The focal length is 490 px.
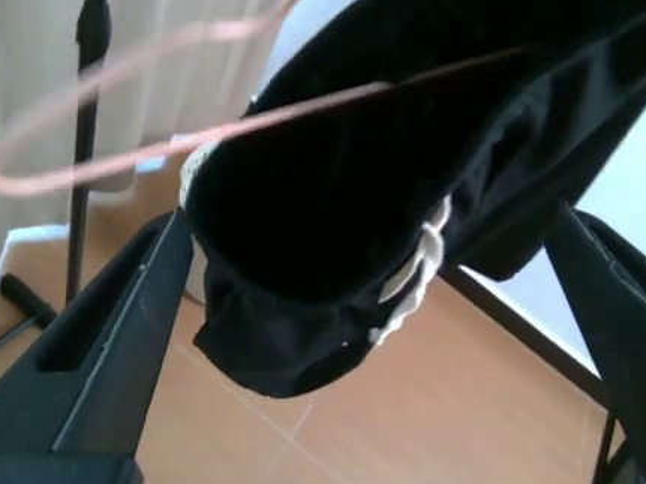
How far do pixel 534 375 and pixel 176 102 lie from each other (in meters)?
1.394

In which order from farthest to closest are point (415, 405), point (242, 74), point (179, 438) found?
point (242, 74), point (415, 405), point (179, 438)

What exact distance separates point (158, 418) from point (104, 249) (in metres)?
0.483

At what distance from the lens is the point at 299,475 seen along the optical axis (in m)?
1.083

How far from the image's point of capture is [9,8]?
31.58 inches

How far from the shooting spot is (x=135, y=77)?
3.718 ft

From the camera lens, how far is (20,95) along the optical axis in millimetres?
931

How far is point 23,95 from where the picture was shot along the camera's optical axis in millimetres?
933

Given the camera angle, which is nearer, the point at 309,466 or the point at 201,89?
the point at 309,466

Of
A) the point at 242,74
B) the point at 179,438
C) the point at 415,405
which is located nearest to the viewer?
the point at 179,438

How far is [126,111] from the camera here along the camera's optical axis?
1195 mm

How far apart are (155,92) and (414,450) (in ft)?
3.707

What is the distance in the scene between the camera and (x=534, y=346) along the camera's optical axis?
63.50 inches

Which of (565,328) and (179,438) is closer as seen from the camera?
(179,438)

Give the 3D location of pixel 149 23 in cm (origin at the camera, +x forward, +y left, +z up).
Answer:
(102.9, 36.4, 46.0)

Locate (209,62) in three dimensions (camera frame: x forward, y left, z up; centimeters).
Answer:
(141.6, 32.7, 52.1)

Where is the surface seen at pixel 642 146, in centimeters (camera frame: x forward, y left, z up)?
(117.5, -79.4, 23.9)

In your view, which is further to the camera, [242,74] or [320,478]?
[242,74]

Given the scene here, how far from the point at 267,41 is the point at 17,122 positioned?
34.27 inches

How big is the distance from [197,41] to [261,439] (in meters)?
1.006

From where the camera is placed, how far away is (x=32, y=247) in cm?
120.4

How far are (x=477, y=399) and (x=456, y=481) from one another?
26.5cm

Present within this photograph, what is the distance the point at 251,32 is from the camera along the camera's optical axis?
1491 mm
